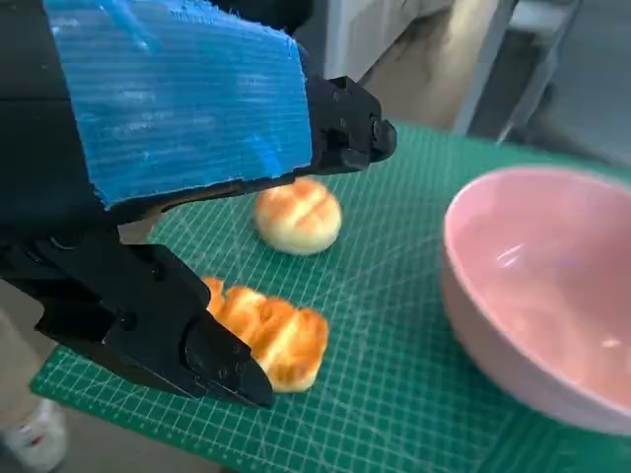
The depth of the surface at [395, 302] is 32.2 cm.
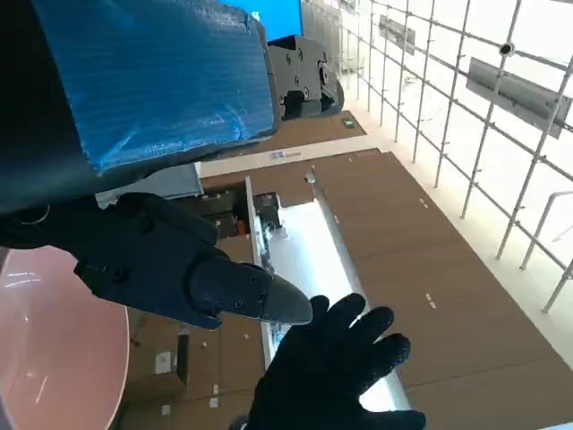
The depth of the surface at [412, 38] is 369.6 cm.
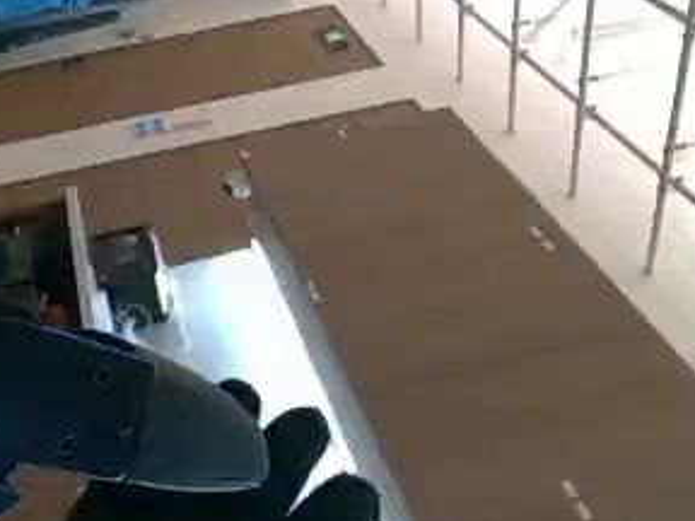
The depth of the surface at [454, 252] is 310.7 cm.
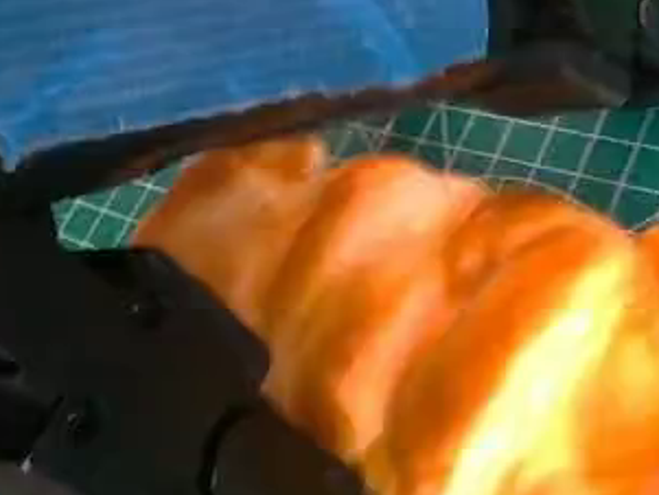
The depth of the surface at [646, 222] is 16.0 cm.
